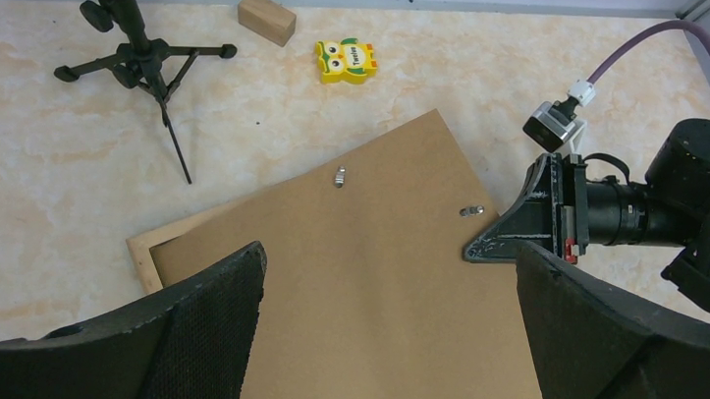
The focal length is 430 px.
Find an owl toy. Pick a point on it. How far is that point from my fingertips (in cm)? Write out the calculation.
Where the fingertips would meet: at (390, 252), depth ≈ 14.9 cm
Owl toy: at (348, 64), depth ≈ 50.5 cm
Ahead = object depth - fingertip depth = 50.5 - 14.9 = 35.6 cm
Right of the fingertips ≈ -5.1 cm
Down from the fingertips ≈ -17.8 cm
Straight-line distance = √(ahead² + right² + down²) = √(35.6² + (-5.1)² + (-17.8)²) = 40.1 cm
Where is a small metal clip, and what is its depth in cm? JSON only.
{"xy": [342, 170], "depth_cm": 43.0}
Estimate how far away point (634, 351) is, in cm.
7.6
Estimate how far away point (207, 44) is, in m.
0.485
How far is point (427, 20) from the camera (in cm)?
58.7
